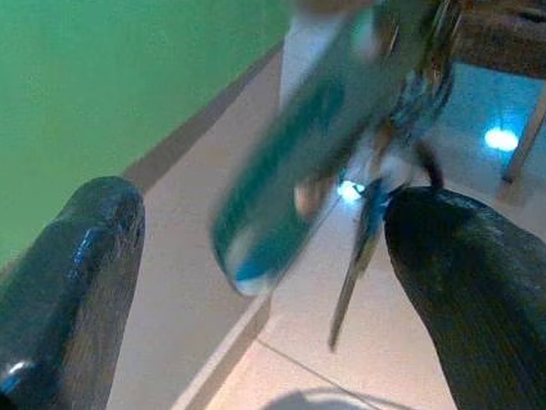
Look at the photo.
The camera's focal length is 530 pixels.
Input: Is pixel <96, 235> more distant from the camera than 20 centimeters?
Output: no
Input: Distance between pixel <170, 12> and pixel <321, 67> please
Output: about 36.0 centimeters
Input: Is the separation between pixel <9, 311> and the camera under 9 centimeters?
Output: yes
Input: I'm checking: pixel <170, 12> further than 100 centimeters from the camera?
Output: no
